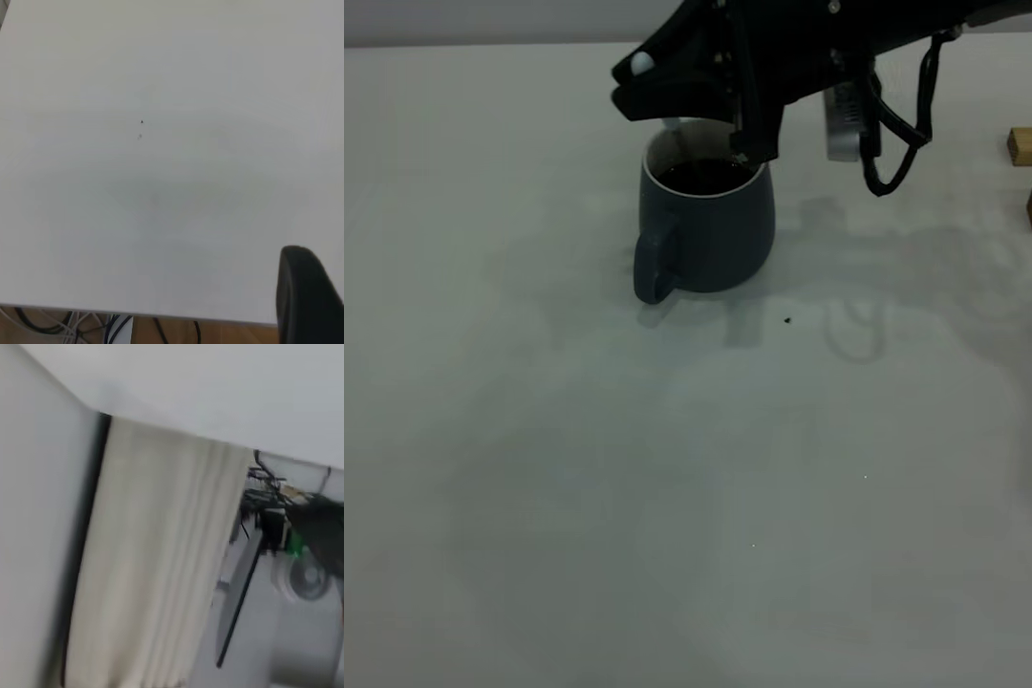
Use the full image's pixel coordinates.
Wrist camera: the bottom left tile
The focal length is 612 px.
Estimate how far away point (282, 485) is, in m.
1.572
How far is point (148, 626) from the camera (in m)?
0.803
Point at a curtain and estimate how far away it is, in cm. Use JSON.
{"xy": [151, 573], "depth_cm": 79.7}
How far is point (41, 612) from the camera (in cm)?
78.0
